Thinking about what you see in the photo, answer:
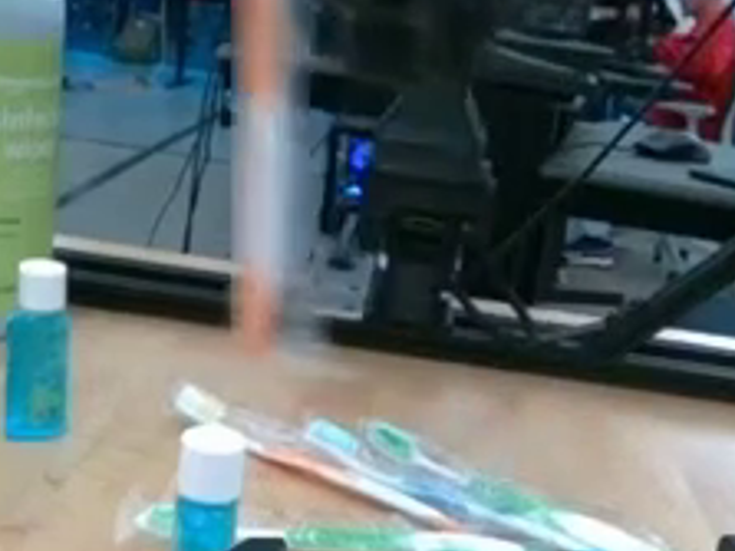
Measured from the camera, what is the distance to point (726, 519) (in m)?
0.563

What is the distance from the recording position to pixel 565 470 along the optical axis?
599mm

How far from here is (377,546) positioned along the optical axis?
1.584 feet

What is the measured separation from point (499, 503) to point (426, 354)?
0.225 metres

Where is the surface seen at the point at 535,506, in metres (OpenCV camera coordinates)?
(0.087, 0.119, 0.541)

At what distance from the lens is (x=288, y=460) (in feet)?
1.829

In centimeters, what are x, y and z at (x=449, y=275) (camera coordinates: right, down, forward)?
(6.0, 0.1, 77.8)

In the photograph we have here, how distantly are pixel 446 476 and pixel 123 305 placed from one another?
0.304 metres

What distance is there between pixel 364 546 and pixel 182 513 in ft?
0.455

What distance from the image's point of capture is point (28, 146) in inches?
25.73

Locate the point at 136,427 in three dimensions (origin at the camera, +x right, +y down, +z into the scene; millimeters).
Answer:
(-125, 83, 580)

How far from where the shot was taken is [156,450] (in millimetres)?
555

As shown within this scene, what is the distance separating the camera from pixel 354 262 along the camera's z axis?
84.7 centimetres

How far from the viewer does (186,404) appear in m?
0.613

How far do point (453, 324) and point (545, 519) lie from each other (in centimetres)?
26.4

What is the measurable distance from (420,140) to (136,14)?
14.570 feet

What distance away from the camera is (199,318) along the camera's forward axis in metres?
0.763
